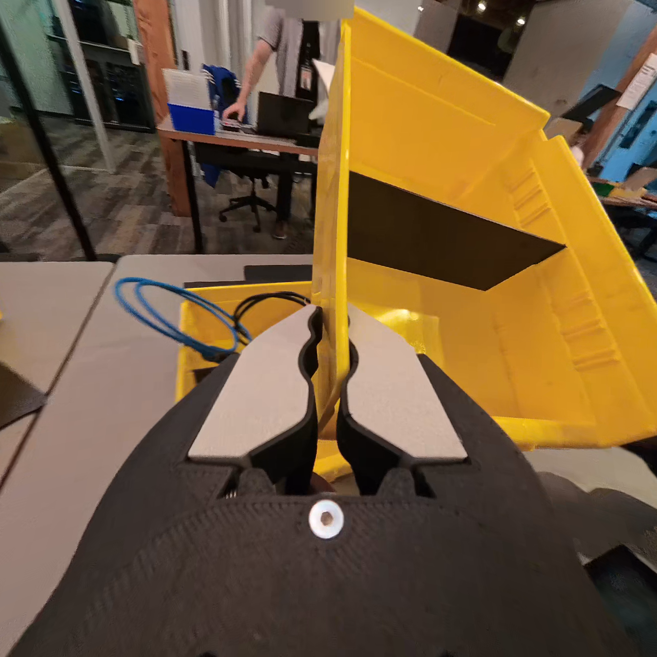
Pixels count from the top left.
[INFO] point (x=275, y=420) observed depth: 7.1 cm.
[INFO] the person @ (x=284, y=53) distance to camera: 173.0 cm.
[INFO] point (x=430, y=355) ↔ the yellow bin @ (x=462, y=355) distance: 3.1 cm.
[INFO] closest to lens, the black divider @ (x=444, y=242) or the black sheet @ (x=277, y=272): The black divider.
[INFO] estimated depth of the yellow bin @ (x=462, y=355): 23.4 cm.
